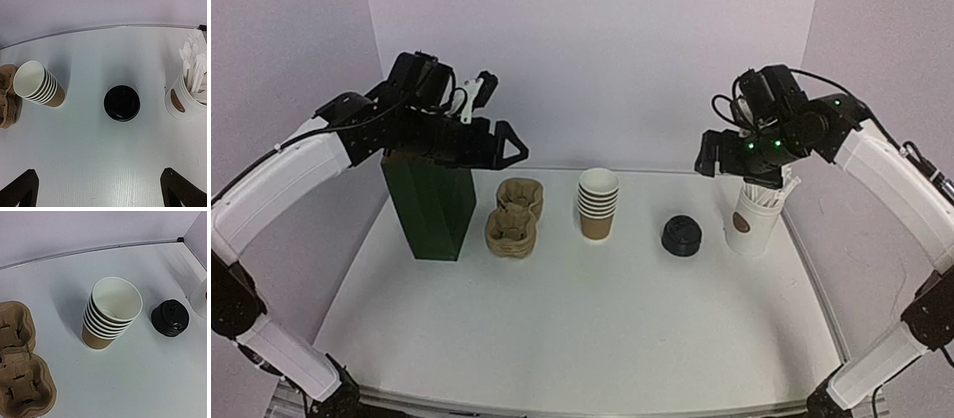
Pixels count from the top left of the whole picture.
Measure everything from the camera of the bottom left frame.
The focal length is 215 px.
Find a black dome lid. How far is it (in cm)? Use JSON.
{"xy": [170, 318], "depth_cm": 52.2}
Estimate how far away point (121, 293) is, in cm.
38.3
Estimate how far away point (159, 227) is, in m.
0.697
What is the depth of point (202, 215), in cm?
70.7
